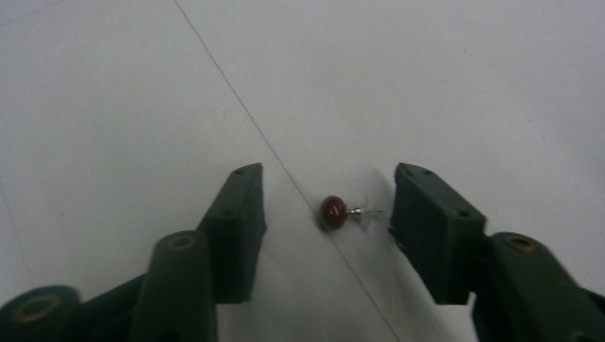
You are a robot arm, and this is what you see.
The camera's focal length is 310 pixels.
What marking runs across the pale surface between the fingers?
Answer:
a thin dark straight line
How far back from the lens is pixel (420, 134), in mm?
Answer:
119
Depth estimate for the small red knob located at (331, 213), please. In mm, please.
Answer:
102
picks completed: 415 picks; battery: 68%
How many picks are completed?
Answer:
415 picks
Need depth of pixel (121, 128) from the camera. In mm, please.
Answer:
119
How far does the camera sit from the white counter located at (444, 86), in mm?
Answer:
126
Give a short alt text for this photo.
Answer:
Gripper fingers around a tiny pinned bead
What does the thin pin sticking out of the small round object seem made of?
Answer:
shiny metal
